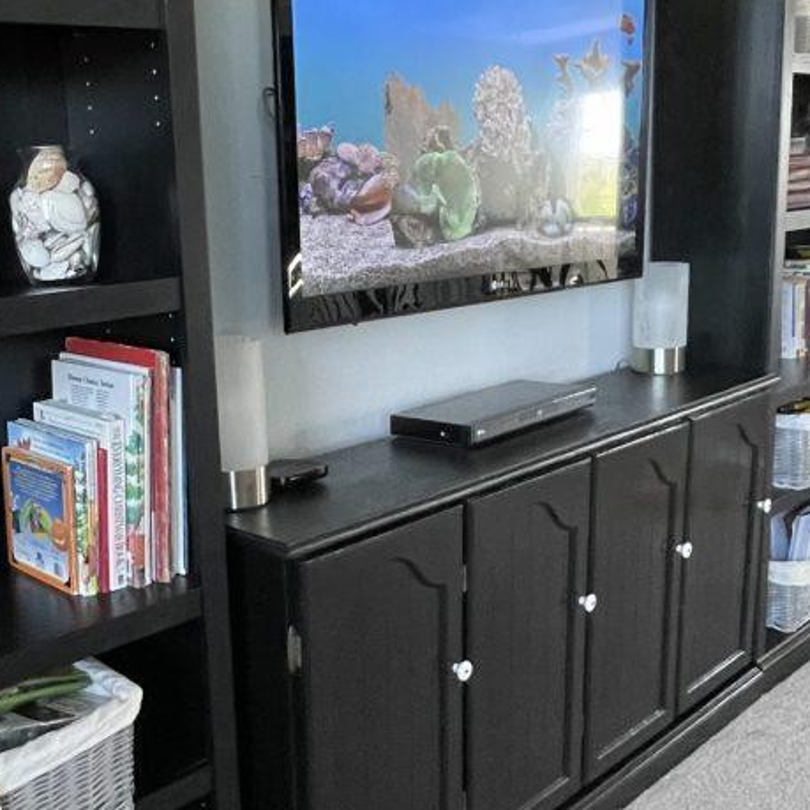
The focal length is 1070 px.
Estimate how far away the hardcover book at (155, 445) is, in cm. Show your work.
Endpoints: (77, 336), (172, 580)
Physical size: about 34.8 cm
Apparent size = sqrt((172 - 77)^2 + (580 - 336)^2) = 262 px
Distance from the camera = focal length * physical size / apparent size = 1070 * 34.8 / 262 = 142.1 cm
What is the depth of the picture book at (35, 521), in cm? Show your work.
Endpoints: (37, 455), (43, 585)
Physical size: about 17.9 cm
Apparent size = sqrt((43 - 37)^2 + (585 - 455)^2) = 130 px
Distance from the camera = focal length * physical size / apparent size = 1070 * 17.9 / 130 = 147.3 cm
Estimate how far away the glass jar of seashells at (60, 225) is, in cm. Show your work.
Endpoints: (48, 145), (60, 285)
Physical size: about 18.0 cm
Apparent size = sqrt((60 - 48)^2 + (285 - 145)^2) = 141 px
Distance from the camera = focal length * physical size / apparent size = 1070 * 18.0 / 141 = 136.6 cm
